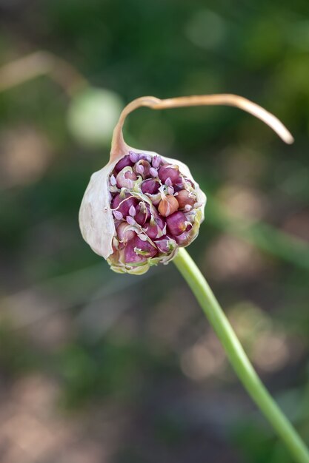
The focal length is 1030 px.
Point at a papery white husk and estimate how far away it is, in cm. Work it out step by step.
Location: (101, 205)
Edge pixels: (79, 222), (190, 173)
Apparent span = sqrt((190 - 79)^2 + (222 - 173)^2) = 121 px
Physical span ≈ 3.8 cm
Depth = focal length * physical span / apparent span = 1030 * 3.8 / 121 = 32.3 cm
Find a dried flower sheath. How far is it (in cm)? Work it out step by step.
Location: (149, 195)
Edge pixels: (100, 254), (232, 95)
Apparent span = sqrt((232 - 100)^2 + (254 - 95)^2) = 207 px
Physical span ≈ 6.4 cm
Depth = focal length * physical span / apparent span = 1030 * 6.4 / 207 = 31.8 cm
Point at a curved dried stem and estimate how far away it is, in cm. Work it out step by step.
Location: (198, 102)
Edge pixels: (120, 115), (276, 117)
Apparent span = sqrt((276 - 120)^2 + (117 - 115)^2) = 156 px
Physical span ≈ 4.6 cm
Depth = focal length * physical span / apparent span = 1030 * 4.6 / 156 = 30.4 cm
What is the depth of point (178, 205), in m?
0.32
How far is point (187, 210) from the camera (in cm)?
31.8
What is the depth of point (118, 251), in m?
0.32
